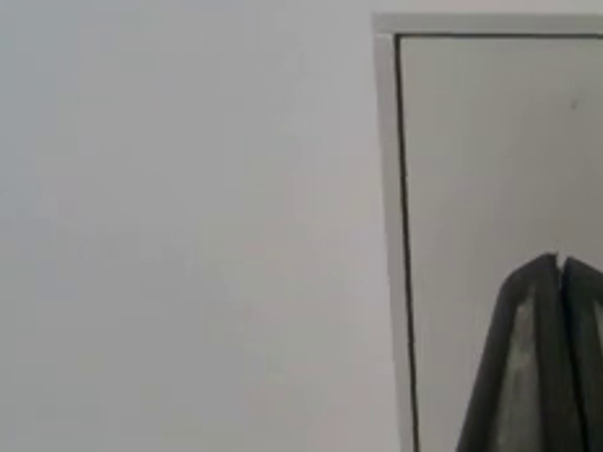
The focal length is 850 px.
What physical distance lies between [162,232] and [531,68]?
0.568m

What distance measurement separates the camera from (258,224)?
2.992 feet

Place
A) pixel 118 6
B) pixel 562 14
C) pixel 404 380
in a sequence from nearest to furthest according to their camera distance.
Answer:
pixel 562 14, pixel 404 380, pixel 118 6

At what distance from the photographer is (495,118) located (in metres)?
0.455

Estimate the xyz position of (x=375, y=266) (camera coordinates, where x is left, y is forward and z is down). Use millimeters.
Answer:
(-80, 917, 43)

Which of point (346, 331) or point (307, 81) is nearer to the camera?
point (307, 81)

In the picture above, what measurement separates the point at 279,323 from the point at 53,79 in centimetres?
33.6

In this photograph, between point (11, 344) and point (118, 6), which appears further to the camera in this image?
point (11, 344)

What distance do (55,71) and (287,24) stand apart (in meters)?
0.218

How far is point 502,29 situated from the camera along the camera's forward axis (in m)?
0.427

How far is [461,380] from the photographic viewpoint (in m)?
0.571

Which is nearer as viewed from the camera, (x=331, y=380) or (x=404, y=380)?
(x=404, y=380)

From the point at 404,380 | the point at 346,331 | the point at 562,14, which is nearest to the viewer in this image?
the point at 562,14

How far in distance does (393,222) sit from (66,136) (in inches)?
18.84

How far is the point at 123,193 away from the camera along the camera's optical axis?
0.914 metres

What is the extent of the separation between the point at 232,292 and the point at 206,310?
43 mm

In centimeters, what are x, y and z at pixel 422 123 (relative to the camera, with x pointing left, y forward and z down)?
(-6.5, 46.1, -5.4)

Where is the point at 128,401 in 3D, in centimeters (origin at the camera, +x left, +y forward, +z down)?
(20.6, 109.5, 21.7)

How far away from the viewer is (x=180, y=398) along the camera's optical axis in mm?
1085

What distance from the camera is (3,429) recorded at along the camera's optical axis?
115.6cm

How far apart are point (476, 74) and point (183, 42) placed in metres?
0.423

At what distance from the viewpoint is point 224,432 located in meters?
1.112

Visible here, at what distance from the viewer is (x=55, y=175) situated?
913mm
